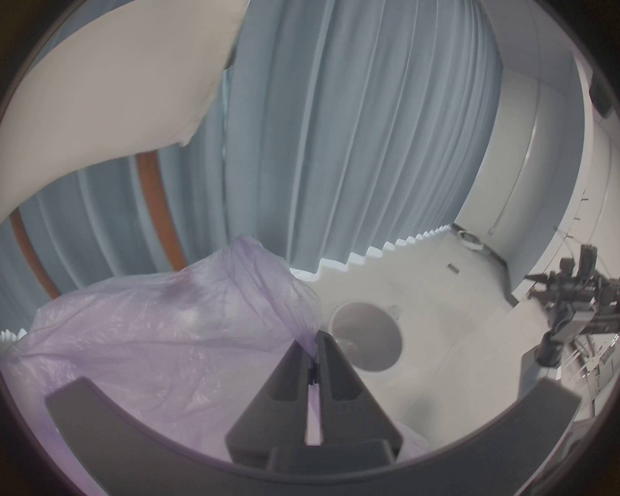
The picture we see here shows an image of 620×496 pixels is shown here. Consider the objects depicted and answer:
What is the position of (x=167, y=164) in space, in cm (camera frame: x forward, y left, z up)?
(30.4, 34.8, 20.6)

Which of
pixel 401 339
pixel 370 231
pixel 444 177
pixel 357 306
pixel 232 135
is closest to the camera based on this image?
pixel 232 135

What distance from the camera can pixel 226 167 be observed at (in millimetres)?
364

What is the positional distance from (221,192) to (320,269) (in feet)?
2.21

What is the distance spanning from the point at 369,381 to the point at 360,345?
0.469 feet

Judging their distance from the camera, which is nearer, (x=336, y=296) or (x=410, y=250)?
(x=336, y=296)

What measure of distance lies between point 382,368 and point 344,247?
62.3cm

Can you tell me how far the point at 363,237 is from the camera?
970mm

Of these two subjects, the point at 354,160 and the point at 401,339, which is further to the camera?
the point at 354,160

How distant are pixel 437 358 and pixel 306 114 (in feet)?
3.51

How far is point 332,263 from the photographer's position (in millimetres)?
985

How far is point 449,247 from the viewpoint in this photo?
155.5 centimetres

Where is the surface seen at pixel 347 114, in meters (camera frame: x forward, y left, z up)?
(0.448, -0.125, 0.441)

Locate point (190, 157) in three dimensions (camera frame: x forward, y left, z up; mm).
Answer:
(338, 305, 234)

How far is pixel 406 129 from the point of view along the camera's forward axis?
604mm

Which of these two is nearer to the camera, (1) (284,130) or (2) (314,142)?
(1) (284,130)

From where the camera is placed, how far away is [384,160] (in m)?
0.72

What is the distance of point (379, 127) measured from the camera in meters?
0.55

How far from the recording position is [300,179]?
0.60 m

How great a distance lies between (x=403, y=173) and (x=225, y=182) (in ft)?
3.03

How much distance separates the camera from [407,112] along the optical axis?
559 mm

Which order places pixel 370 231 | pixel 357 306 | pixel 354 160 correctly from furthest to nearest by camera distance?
pixel 370 231
pixel 354 160
pixel 357 306

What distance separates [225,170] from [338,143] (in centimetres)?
37.6
